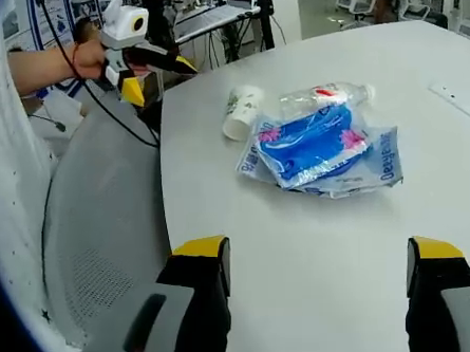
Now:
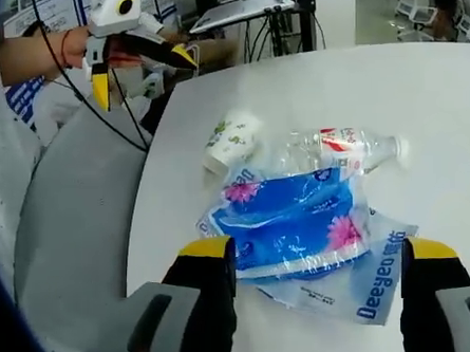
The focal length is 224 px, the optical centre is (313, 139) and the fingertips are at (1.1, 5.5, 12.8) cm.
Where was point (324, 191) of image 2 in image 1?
[331, 113]
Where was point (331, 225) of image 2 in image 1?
[341, 135]
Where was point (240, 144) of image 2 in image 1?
[252, 108]
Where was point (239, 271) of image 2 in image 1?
[285, 181]
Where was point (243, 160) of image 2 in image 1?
[258, 118]
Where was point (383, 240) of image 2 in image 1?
[378, 140]
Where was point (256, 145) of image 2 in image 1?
[262, 110]
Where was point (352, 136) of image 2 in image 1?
[335, 87]
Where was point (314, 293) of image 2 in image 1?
[345, 179]
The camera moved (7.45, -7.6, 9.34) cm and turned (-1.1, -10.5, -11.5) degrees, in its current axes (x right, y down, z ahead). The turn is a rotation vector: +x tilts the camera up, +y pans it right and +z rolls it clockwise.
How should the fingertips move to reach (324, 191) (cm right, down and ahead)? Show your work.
In image 1: (331, 113)
Lens distortion: small
Without the rotation = (331, 113) rotated by (1.1, 10.5, 11.5) degrees = (379, 116)
Parallax in y = 116 - 191 = -75 px
Pixels from centre = 116 - 139 = -23 px
Depth = (focal length * move down - pixels from centre * move ahead) / parallax = (224 * (-7.6) - (-23) * 9.34) / (-75) = (-1702.4 - (-214.82)) / (-75) = -1487.58 / (-75) = 19.8 cm
Right of the camera = (x - centre x) * depth / focal length = (324 - 313) * 19.8 / 224 = 1.0 cm
Down from the camera = (y - centre y) * depth / focal length = (191 - 139) * 19.8 / 224 = 4.6 cm
From the fingertips = (right, down, depth) - fingertips = (1.0, 4.6, 19.8) - (1.1, 5.5, 12.8) = (-0.1, -0.9, 7.0) cm
If I closed now, would that point be between the fingertips? no
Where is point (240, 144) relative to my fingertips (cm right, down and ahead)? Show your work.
In image 1: (252, 108)
Lens distortion: small
Without the rotation = (252, 108) rotated by (1.1, 10.5, 11.5) degrees = (302, 97)
Parallax in x = 302 - 240 = 62 px
Pixels from centre = 302 - 313 = -11 px
Depth = (focal length * move right - pixels from centre * move ahead) / parallax = (224 * 7.45 - (-11) * 9.34) / 62 = (1668.8 - (-102.74)) / 62 = 1771.54 / 62 = 28.6 cm
Right of the camera ≈ -9.7 cm
Down from the camera ≈ 0.7 cm
From the fingertips = (right, down, depth) - fingertips = (-9.7, 0.7, 28.6) - (1.1, 5.5, 12.8) = (-10.8, -4.8, 15.8) cm
If I closed now, would that point be between the fingertips? no
